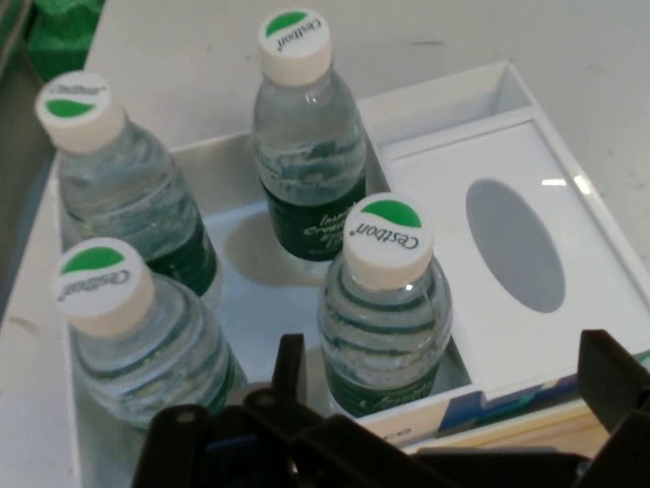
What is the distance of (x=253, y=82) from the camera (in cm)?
51.9

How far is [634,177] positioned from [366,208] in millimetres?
305

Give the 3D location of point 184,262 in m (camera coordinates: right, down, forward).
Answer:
(-0.077, 0.011, 0.337)

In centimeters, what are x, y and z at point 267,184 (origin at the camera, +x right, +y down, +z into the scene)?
(-3.1, -3.2, 33.2)

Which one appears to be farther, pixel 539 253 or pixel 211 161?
pixel 211 161

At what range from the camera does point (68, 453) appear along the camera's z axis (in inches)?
14.56

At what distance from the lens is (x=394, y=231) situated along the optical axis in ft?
0.696

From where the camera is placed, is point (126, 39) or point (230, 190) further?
point (126, 39)

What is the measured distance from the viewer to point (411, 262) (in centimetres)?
20.8

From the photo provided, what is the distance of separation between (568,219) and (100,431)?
27.6 cm

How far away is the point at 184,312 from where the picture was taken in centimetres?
24.7

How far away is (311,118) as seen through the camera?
0.950 feet

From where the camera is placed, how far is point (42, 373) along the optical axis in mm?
398

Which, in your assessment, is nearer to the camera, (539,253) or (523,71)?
(539,253)

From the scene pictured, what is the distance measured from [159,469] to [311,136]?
0.695 feet

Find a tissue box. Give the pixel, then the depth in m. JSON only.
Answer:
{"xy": [518, 255], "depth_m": 0.334}

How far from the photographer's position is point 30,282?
17.10 inches

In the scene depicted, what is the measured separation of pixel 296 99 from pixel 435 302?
0.113 meters
